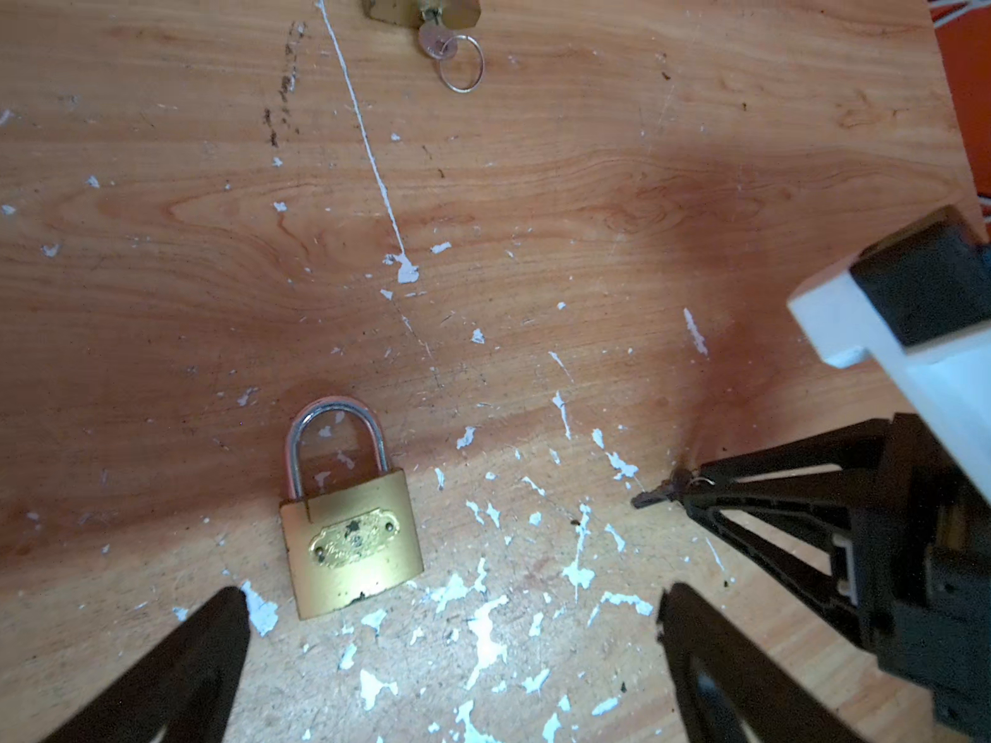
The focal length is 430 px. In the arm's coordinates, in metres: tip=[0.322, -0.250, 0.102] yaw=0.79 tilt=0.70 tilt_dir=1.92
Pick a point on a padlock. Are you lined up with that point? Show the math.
Padlock: at (351, 530)
Spot straight below the gripper: (382, 537)
Error right in the image ≈ -0.012 m
Error up in the image ≈ 0.004 m
Image right, in the arm's axes = (cos(yaw), sin(yaw)) = (cos(0.79), sin(0.79)) = (0.704, 0.710)
Image up, in the arm's axes = (-sin(yaw), cos(yaw)) = (-0.710, 0.704)
Move = error right · image right + error up · image up = -0.012 · (0.704, 0.710) + 0.004 · (-0.710, 0.704) = (-0.011, -0.006) m
New position = tip + move = (0.322, -0.250) + (-0.011, -0.006) = (0.311, -0.256) m
Length of the move = √((-0.011)² + (-0.006)²) = 0.013 m
Lined up (within 0.02 m)? 0.013 < 0.02, so yes
